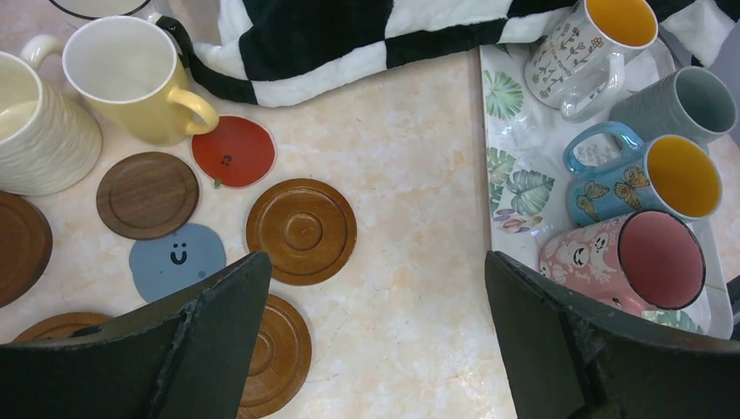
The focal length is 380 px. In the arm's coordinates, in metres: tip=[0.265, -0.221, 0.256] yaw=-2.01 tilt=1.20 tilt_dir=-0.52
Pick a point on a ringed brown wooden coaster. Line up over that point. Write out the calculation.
Ringed brown wooden coaster: at (281, 357)
Where the gripper would land: (327, 305)
Error right in the picture ~ -0.041 m
Error up in the picture ~ -0.047 m
Picture right, in the arm's axes = (cos(yaw), sin(yaw)) = (cos(-2.01), sin(-2.01)) = (-0.425, -0.905)
Picture up, in the arm's axes = (-sin(yaw), cos(yaw)) = (0.905, -0.425)
Move = error right * picture right + error up * picture up = -0.041 * (-0.425, -0.905) + (-0.047) * (0.905, -0.425) = (-0.025, 0.057) m
Target = tip + move = (0.265, -0.221) + (-0.025, 0.057) = (0.240, -0.164) m
Length of the move = sqrt((-0.025)**2 + 0.057**2) = 0.062 m
Already lined up (within 0.02 m)? 0.062 >= 0.02, so no
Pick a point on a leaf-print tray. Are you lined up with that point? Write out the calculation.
Leaf-print tray: at (531, 134)
Where the gripper would land: (327, 305)
Error right in the picture ~ 0.244 m
Error up in the picture ~ 0.211 m
Picture right, in the arm's axes = (cos(yaw), sin(yaw)) = (cos(-2.01), sin(-2.01)) = (-0.425, -0.905)
Picture up, in the arm's axes = (-sin(yaw), cos(yaw)) = (0.905, -0.425)
Move = error right * picture right + error up * picture up = 0.244 * (-0.425, -0.905) + 0.211 * (0.905, -0.425) = (0.087, -0.310) m
Target = tip + move = (0.265, -0.221) + (0.087, -0.310) = (0.352, -0.531) m
Length of the move = sqrt(0.087**2 + (-0.310)**2) = 0.322 m
Lined up (within 0.02 m)? 0.322 >= 0.02, so no
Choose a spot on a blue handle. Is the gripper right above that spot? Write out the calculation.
Blue handle: at (610, 127)
Where the gripper would land: (327, 305)
Error right in the picture ~ 0.264 m
Error up in the picture ~ 0.168 m
Picture right, in the arm's axes = (cos(yaw), sin(yaw)) = (cos(-2.01), sin(-2.01)) = (-0.425, -0.905)
Picture up, in the arm's axes = (-sin(yaw), cos(yaw)) = (0.905, -0.425)
Move = error right * picture right + error up * picture up = 0.264 * (-0.425, -0.905) + 0.168 * (0.905, -0.425) = (0.040, -0.310) m
Target = tip + move = (0.265, -0.221) + (0.040, -0.310) = (0.305, -0.531) m
Length of the move = sqrt(0.040**2 + (-0.310)**2) = 0.313 m
Lined up (within 0.02 m)? 0.313 >= 0.02, so no
